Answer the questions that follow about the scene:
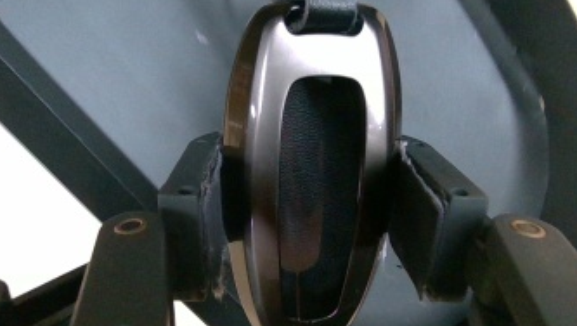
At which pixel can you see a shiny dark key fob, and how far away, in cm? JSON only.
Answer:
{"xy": [311, 170], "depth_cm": 8.7}

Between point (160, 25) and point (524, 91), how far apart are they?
0.145 metres

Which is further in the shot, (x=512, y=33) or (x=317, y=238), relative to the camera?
(x=512, y=33)

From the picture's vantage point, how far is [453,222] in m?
0.073

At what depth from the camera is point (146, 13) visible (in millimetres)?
126

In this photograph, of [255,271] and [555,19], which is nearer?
[255,271]

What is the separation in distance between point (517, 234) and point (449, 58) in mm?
99

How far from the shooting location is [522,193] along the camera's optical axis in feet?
0.545

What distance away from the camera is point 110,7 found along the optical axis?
0.405ft

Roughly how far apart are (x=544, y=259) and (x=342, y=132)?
0.043 m

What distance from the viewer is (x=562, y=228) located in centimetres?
15.9

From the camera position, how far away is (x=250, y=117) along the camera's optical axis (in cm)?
7.9

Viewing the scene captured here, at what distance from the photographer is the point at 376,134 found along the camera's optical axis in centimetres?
8.5

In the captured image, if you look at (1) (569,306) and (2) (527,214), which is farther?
(2) (527,214)

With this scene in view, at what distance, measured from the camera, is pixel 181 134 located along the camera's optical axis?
0.449ft

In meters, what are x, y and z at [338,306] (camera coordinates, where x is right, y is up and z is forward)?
(0.013, -0.036, 0.098)

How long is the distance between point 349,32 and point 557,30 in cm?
10.4

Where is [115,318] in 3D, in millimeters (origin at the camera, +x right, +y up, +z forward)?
(-23, -21, 50)
